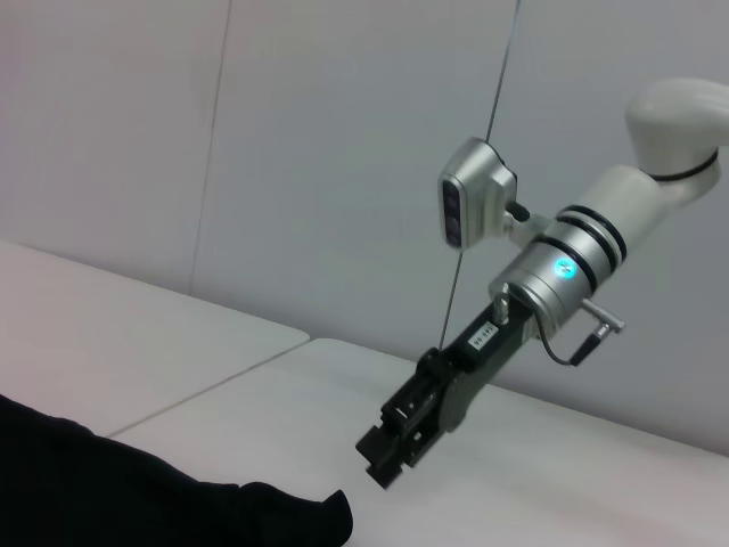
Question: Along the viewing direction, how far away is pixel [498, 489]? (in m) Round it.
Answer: roughly 0.60 meters

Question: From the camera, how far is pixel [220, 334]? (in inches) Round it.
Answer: roughly 34 inches

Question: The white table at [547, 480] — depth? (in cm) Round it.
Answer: roughly 64 centimeters

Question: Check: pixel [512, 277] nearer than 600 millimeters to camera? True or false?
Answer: true

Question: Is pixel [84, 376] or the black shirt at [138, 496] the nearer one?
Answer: the black shirt at [138, 496]

